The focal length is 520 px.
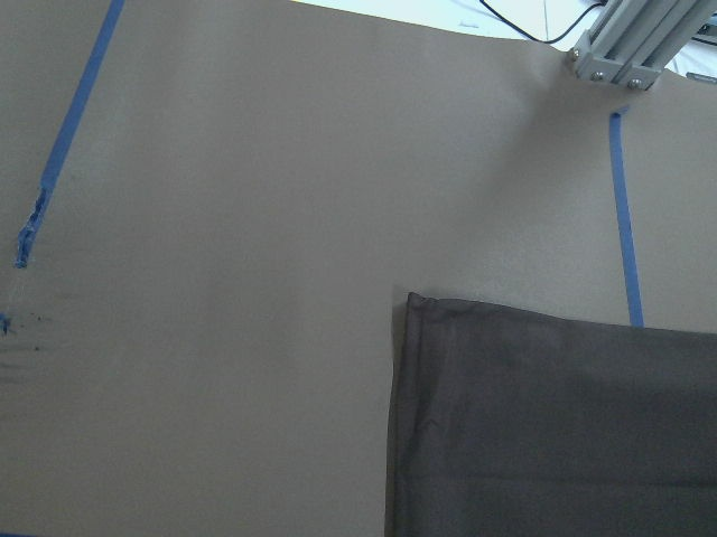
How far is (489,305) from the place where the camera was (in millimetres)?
346

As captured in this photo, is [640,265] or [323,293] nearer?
[323,293]

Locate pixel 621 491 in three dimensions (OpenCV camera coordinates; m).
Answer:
(0.158, 0.133, 0.312)

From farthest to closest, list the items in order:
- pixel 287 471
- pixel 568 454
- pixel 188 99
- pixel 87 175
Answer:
1. pixel 188 99
2. pixel 87 175
3. pixel 568 454
4. pixel 287 471

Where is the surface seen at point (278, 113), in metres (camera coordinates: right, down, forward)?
(-0.059, -0.116, 0.381)

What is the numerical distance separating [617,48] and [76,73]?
0.405 m

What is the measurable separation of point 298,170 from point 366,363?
143mm

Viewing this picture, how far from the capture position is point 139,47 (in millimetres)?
384

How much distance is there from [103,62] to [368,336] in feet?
0.898

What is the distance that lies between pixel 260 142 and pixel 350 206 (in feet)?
0.259

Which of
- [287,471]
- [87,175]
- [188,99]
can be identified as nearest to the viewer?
[287,471]

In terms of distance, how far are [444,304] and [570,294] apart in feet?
0.303

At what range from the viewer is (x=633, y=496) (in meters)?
0.313

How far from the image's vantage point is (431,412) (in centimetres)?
31.4

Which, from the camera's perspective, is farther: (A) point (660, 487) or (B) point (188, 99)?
(B) point (188, 99)

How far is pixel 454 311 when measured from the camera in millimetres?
341

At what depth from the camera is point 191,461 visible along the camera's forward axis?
0.933 ft

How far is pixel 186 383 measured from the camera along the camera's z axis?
11.80 inches

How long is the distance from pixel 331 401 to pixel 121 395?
0.387 feet

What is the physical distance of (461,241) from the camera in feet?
1.192

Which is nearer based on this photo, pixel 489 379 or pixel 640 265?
pixel 489 379

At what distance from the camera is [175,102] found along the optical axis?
370mm

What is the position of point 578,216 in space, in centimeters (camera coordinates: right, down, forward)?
(16.3, -4.1, 38.6)
